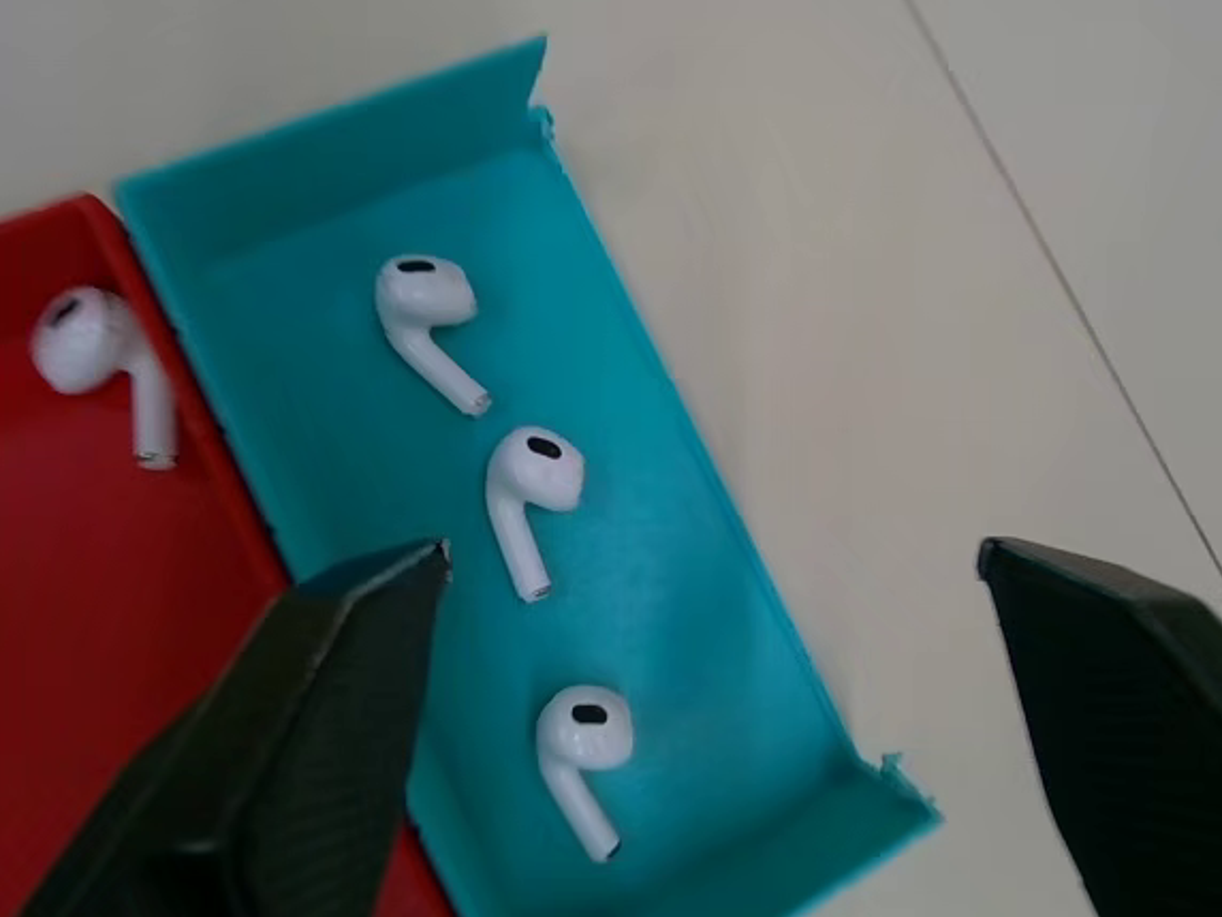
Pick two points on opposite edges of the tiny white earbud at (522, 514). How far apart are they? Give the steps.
True size ≈ 3.4 cm
Endpoints: (506, 566), (550, 431)
Apparent size = √((550 − 506)² + (566 − 431)²) = 142 px
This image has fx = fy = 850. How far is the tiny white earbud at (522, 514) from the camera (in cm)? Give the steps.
Distance from the camera = focal length × true size / apparent size = 850 × 3.4 / 142 = 20.4 cm
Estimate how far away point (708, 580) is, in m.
0.221
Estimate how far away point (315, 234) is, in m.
0.206
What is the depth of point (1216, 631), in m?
0.071
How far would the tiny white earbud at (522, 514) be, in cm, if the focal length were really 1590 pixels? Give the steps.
Distance from the camera = focal length × true size / apparent size = 1590 × 3.4 / 142 = 38.1 cm
